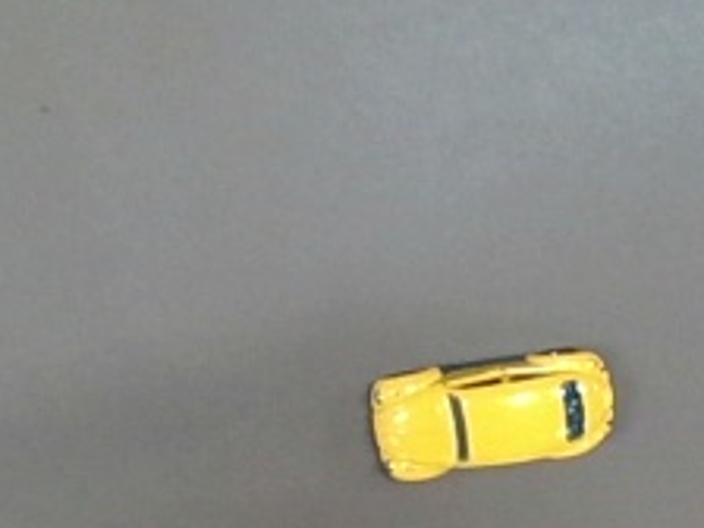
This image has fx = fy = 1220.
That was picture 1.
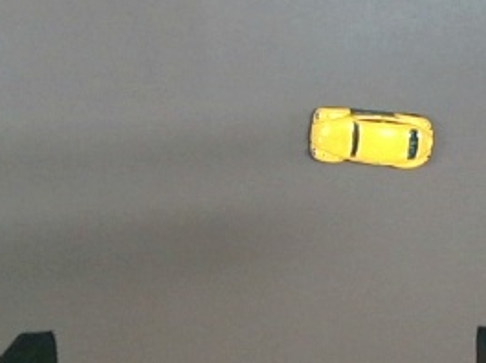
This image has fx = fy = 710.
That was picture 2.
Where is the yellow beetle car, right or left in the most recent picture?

right

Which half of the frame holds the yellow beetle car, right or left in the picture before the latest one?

right

